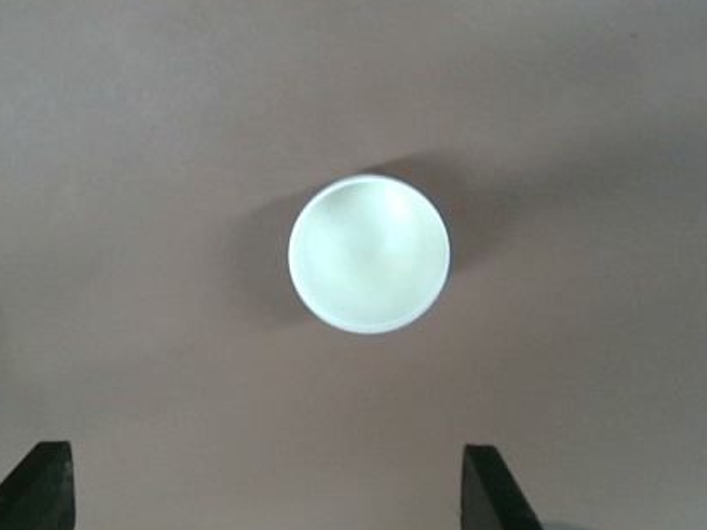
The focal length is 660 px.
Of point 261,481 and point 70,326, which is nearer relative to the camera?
point 70,326

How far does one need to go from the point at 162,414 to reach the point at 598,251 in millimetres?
294

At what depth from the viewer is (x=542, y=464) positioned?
0.447 metres

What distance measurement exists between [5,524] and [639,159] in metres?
0.374

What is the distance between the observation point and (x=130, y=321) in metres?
0.411

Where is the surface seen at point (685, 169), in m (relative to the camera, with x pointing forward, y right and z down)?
(0.394, 0.193, -0.056)

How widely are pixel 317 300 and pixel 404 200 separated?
67 millimetres

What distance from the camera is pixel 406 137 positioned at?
0.384 metres

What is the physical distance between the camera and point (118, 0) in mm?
357

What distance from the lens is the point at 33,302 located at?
1.332 feet

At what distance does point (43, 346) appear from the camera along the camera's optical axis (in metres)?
0.415

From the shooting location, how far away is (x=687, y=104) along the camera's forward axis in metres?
0.384

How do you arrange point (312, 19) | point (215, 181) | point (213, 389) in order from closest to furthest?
1. point (312, 19)
2. point (215, 181)
3. point (213, 389)

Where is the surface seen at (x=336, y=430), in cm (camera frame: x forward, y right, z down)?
(43.7, -1.2, 10.7)

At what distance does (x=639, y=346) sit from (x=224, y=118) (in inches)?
11.46

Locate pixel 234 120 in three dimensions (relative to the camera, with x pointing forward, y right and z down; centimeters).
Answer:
(37.8, -7.0, -8.5)

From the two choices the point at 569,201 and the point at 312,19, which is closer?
the point at 312,19

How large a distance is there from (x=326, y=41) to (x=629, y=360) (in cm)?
27.1

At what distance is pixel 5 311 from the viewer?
407mm

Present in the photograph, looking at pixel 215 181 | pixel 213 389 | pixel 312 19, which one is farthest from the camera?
pixel 213 389

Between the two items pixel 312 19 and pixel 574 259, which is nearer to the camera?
pixel 312 19

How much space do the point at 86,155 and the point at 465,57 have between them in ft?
0.752

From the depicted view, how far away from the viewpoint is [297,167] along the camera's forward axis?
0.387m
